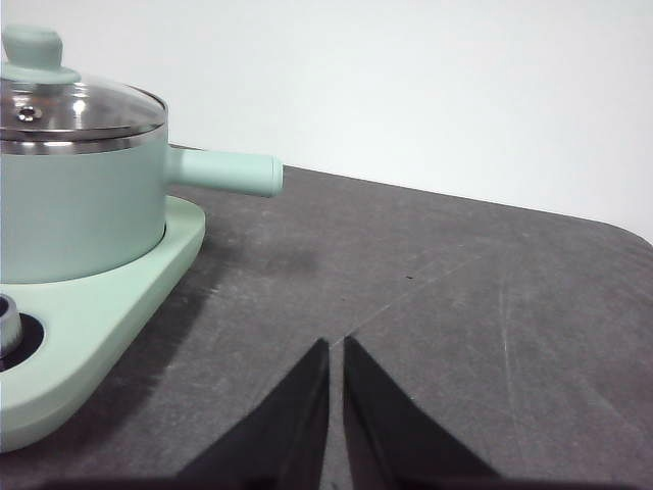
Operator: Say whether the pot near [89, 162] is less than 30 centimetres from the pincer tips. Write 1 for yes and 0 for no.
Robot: 1
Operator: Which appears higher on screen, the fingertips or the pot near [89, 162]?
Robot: the pot near [89, 162]
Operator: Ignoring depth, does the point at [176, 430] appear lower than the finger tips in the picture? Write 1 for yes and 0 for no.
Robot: 1
